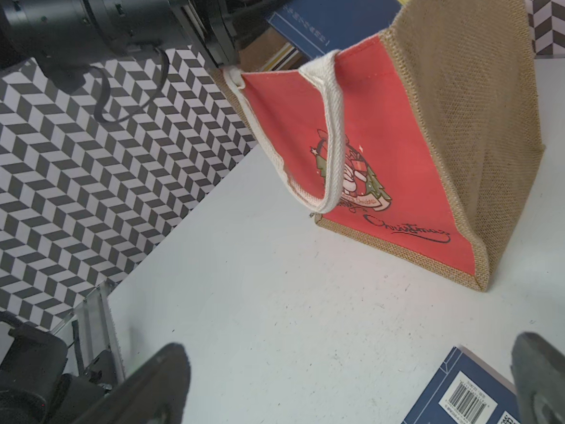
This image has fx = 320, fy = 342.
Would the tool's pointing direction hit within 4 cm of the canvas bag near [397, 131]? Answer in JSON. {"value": false}
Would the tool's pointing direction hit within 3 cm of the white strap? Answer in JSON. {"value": false}
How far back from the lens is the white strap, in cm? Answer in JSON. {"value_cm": 20.4}
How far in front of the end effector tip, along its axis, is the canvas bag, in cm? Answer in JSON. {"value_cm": 14.3}
